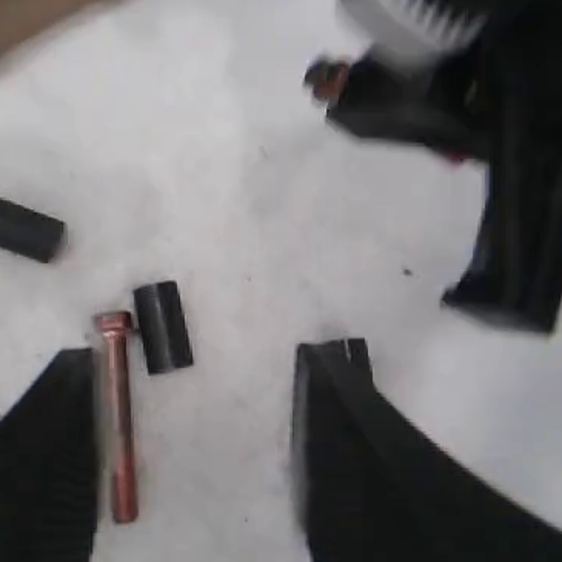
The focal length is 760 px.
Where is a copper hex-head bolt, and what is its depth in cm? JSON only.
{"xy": [116, 327], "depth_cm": 26.2}
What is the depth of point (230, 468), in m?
0.269
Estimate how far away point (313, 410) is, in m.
0.100
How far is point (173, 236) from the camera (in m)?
0.288
